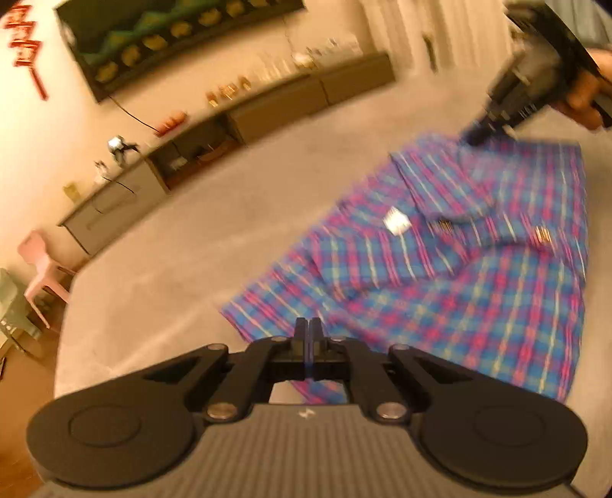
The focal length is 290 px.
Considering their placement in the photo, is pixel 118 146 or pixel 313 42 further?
pixel 313 42

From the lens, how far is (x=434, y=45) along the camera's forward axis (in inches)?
57.32

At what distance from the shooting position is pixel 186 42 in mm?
1135

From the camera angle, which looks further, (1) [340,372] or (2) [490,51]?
(2) [490,51]

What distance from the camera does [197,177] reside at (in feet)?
4.53

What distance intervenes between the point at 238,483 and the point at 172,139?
150.1cm

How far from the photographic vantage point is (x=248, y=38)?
134.2 centimetres

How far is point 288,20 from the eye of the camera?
4.489ft

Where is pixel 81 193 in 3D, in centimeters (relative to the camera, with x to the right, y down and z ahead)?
(-140.7, -42.4, 133.0)

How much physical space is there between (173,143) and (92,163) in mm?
555

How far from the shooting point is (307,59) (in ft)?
4.89

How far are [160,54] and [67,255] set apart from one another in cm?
141.4

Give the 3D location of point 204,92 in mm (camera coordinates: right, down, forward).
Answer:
(-623, -1019, 1424)

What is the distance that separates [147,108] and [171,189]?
558 mm

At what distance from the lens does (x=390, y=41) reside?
1443 mm

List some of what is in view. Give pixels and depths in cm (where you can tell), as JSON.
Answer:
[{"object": "shirt", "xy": [459, 276]}, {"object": "dark painting", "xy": [172, 38], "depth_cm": 108.2}]

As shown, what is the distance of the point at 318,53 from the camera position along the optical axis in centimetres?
152.5
